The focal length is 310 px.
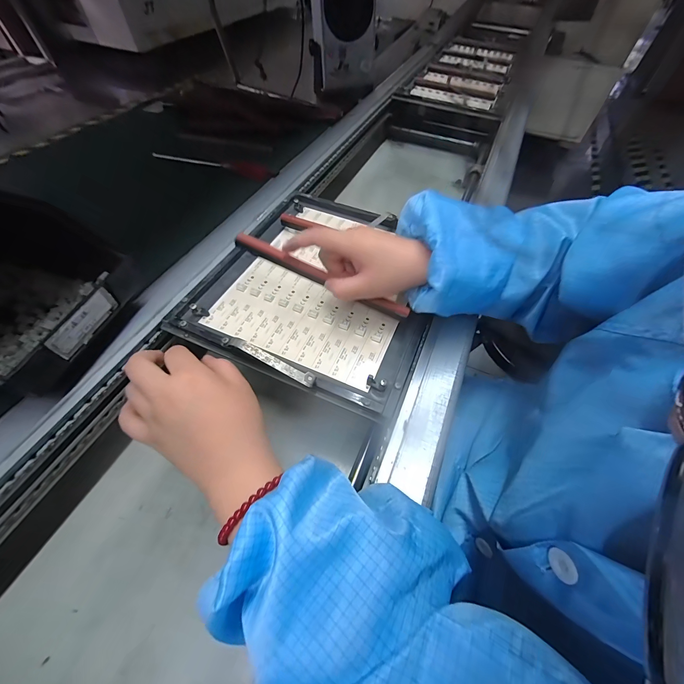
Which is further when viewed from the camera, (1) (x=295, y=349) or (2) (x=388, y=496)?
(1) (x=295, y=349)

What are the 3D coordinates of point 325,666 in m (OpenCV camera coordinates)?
(-0.008, 0.156, 0.149)

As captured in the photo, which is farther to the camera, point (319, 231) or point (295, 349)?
point (295, 349)

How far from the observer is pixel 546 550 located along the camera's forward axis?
8.62 inches

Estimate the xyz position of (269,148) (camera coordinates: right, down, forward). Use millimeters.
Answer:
(-134, -355, 571)

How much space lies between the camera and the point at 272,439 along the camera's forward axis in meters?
0.39

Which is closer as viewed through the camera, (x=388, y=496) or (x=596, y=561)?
(x=596, y=561)

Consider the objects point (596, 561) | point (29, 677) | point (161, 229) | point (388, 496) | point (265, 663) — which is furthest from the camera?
point (161, 229)

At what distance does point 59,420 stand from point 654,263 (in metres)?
0.51

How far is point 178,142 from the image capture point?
1.877ft

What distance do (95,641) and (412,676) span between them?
314 mm

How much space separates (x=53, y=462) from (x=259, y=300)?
250 millimetres

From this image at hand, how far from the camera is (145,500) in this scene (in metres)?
0.35

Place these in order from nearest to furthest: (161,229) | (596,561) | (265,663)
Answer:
(265,663)
(596,561)
(161,229)

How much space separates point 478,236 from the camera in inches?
11.60

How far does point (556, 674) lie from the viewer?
147 mm

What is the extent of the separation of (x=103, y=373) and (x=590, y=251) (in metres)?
0.47

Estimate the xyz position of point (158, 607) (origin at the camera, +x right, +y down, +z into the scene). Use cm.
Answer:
(-17.7, 25.6, 30.0)

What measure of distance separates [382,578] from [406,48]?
5.879ft

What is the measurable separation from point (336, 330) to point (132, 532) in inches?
11.99

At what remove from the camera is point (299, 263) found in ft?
1.13

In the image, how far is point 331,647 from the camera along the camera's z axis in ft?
0.50

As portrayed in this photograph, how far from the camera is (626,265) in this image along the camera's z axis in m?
0.24
